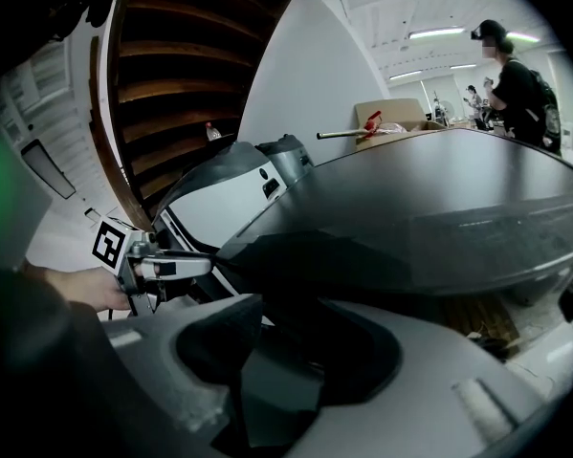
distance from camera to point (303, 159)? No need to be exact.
Somewhere near 112 centimetres.
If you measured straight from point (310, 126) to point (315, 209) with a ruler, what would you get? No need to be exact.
I get 146 centimetres.
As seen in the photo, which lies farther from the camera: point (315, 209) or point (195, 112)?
Point (195, 112) is deeper.
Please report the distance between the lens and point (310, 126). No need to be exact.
That's 123 centimetres.
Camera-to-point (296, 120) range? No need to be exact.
It's 124 centimetres away.
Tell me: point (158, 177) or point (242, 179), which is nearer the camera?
Looks like point (242, 179).
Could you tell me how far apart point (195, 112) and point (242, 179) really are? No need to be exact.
Around 120 centimetres, point to point.
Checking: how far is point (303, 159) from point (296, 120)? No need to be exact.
roughly 52 centimetres
